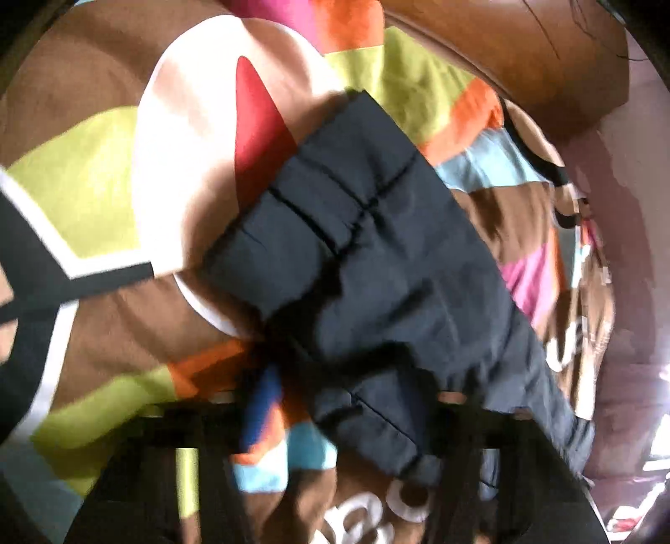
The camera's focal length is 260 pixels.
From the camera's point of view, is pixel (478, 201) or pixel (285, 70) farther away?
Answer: Pixel (478, 201), it's more distant.
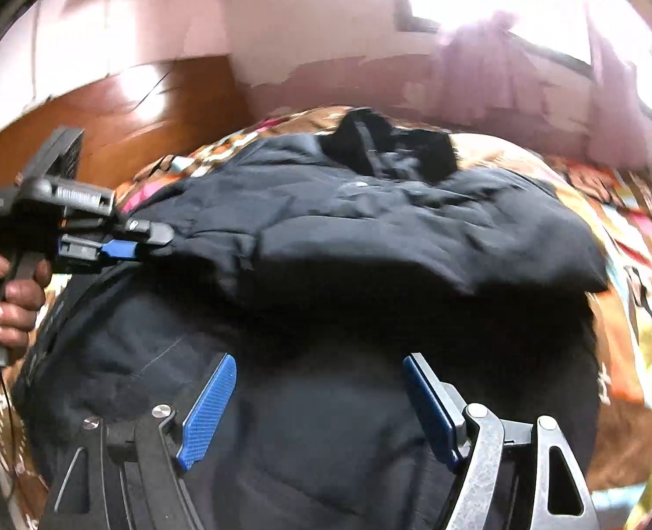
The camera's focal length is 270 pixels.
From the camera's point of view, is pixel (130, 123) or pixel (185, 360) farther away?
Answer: Pixel (130, 123), it's more distant.
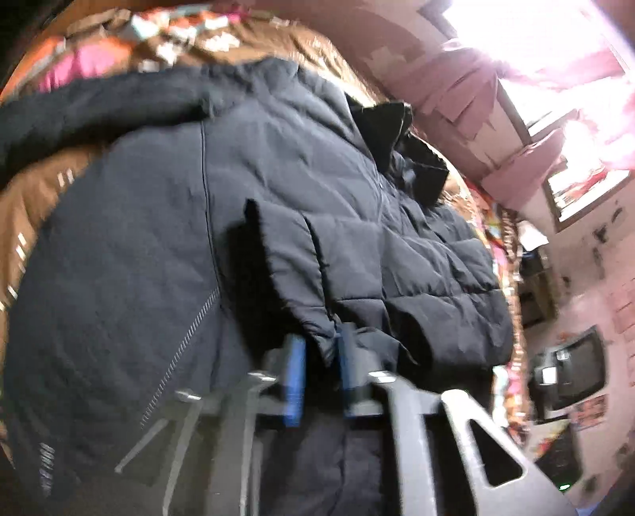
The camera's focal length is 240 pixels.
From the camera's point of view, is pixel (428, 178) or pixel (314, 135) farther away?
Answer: Pixel (428, 178), it's more distant.
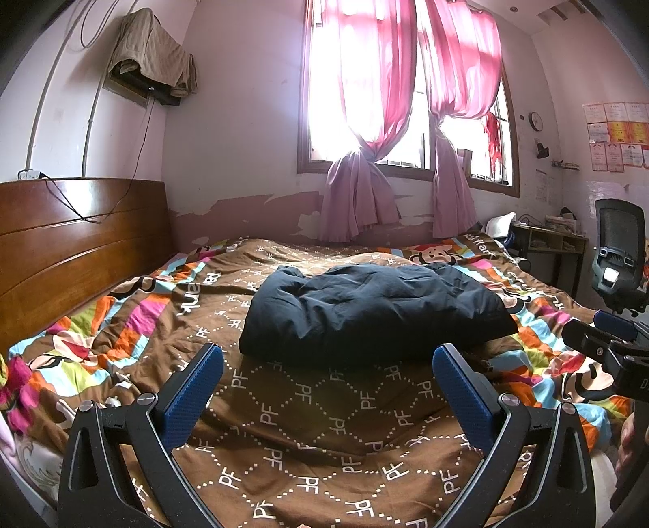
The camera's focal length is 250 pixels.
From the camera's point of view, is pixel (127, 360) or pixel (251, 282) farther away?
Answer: Pixel (251, 282), it's more distant.
